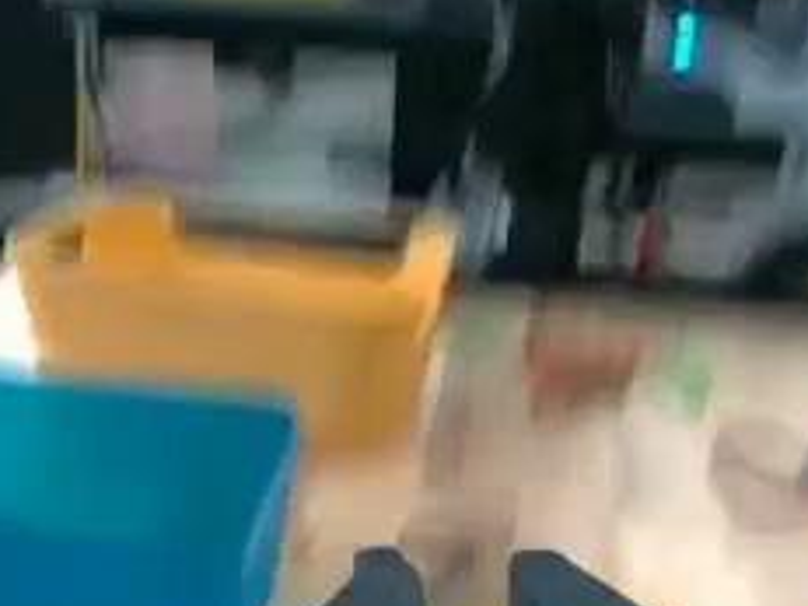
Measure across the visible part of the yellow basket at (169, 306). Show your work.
Physical span: about 18.7 cm
Edges: (28, 310), (430, 336)
Span in pixels = sqrt((430 - 28)^2 + (336 - 310)^2) = 403 px
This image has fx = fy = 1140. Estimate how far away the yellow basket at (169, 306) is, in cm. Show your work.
Distance from the camera = focal length * physical span / span in pixels = 1140 * 18.7 / 403 = 52.9 cm
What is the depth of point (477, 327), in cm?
69.0
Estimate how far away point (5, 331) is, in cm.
64.5
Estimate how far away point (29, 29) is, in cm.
350.5
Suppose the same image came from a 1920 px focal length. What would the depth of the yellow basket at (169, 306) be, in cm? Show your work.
Distance from the camera = focal length * physical span / span in pixels = 1920 * 18.7 / 403 = 89.1 cm
